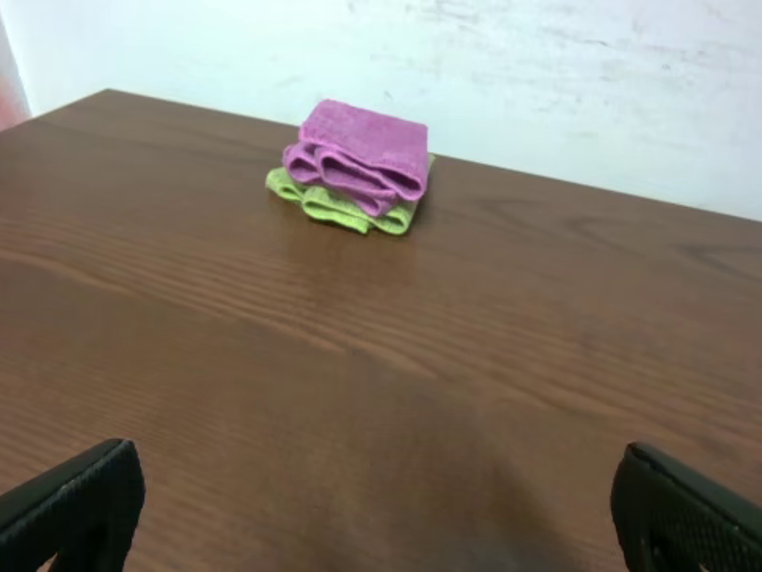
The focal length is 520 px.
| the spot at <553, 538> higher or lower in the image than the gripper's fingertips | lower |
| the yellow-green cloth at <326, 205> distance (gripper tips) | 36.3 centimeters |
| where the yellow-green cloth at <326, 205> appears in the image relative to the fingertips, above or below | above |
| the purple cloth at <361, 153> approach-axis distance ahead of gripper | 36.0 centimeters |
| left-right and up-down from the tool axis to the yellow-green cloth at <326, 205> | 4.1 centimeters to the left / 6.0 centimeters down |
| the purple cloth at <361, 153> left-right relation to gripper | left |
